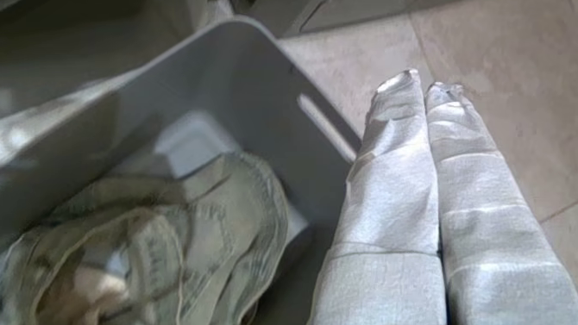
Need to know if the clothes at 147,264 is further from the camera than the point at 472,3. Return JSON.
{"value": false}
camera-to-point at 389,33 minus camera-to-point at 91,188, in mm? Roughly is fine. Return JSON.
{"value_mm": 167}
Compute the depth difference, the point at 518,28 minus the point at 292,215. (in mm) Roughly is fine. Return JSON.
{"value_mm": 159}
Give me the range from the camera to the point at 72,265. (in mm) Roughly is fine. Return JSON.
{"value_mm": 643}
